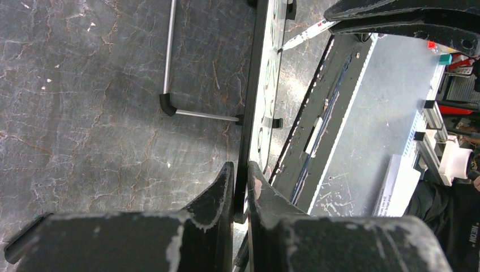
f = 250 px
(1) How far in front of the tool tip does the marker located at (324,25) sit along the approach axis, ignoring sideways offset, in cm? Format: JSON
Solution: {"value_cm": 15.3}
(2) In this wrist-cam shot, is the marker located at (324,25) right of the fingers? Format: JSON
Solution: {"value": true}
